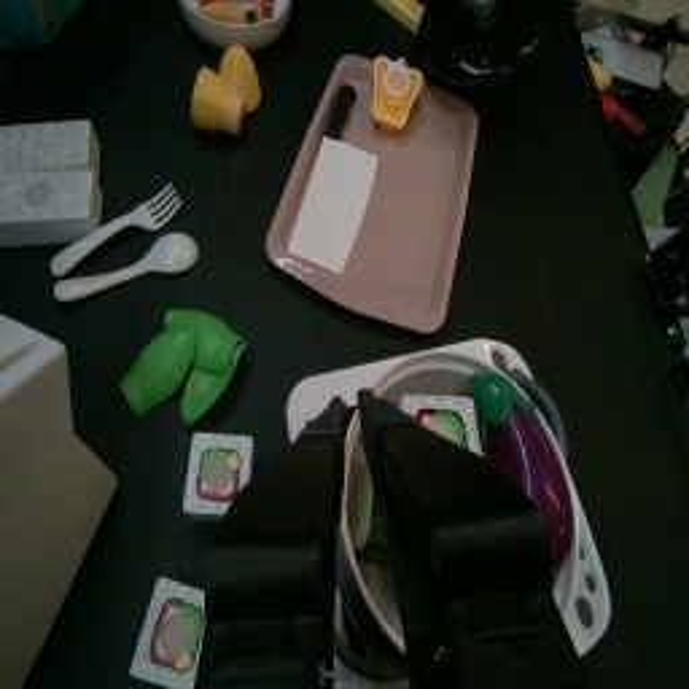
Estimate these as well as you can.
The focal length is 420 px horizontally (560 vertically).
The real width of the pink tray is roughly 164 millimeters.
